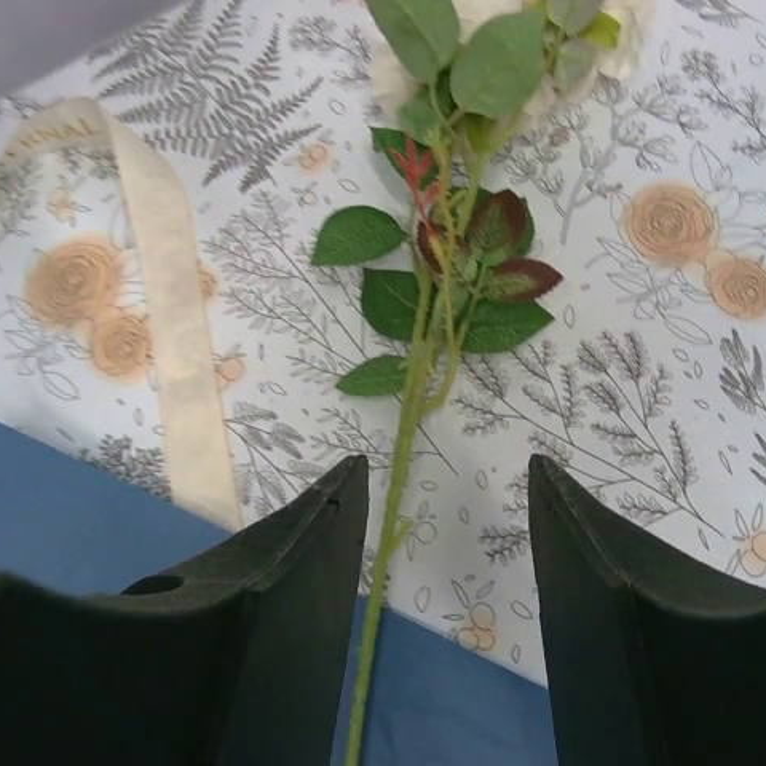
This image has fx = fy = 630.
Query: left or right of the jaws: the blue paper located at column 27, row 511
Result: left
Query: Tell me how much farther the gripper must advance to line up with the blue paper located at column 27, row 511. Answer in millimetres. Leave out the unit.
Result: 32
